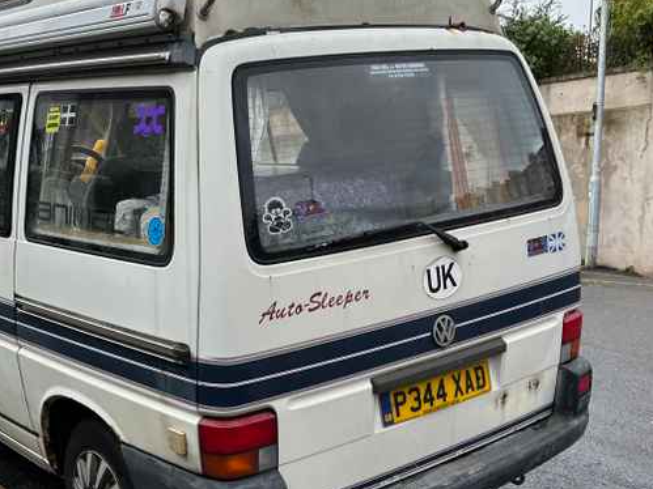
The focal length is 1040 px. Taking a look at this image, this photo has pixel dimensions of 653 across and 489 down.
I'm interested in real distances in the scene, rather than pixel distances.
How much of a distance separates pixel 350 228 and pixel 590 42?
1498 cm

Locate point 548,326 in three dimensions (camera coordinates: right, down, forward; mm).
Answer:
(906, 337, 4301)

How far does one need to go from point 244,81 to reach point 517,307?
1.48 metres

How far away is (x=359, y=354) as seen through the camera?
3483 mm

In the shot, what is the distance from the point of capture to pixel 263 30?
11.3 feet

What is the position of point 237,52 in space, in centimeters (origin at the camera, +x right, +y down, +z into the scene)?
(-29, -61, 333)

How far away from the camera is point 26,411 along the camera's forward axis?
4.23m

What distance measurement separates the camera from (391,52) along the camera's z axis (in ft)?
12.4

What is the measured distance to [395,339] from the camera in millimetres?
3590

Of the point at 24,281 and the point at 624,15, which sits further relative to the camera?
the point at 624,15

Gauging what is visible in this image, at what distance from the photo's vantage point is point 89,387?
12.2 ft

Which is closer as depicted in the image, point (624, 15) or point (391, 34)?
point (391, 34)

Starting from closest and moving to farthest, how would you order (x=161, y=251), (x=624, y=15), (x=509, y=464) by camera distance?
(x=161, y=251) < (x=509, y=464) < (x=624, y=15)

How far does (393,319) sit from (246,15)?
113 centimetres

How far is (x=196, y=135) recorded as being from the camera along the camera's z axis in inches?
129

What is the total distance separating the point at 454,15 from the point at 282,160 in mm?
1214

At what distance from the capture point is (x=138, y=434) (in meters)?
3.49

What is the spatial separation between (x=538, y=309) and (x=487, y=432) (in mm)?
551

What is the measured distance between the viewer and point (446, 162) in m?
3.91

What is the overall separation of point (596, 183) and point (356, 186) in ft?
38.7

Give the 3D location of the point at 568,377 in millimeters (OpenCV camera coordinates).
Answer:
(1006, 556, 4380)

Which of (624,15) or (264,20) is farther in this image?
(624,15)

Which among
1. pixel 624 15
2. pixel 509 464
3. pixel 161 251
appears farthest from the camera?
pixel 624 15
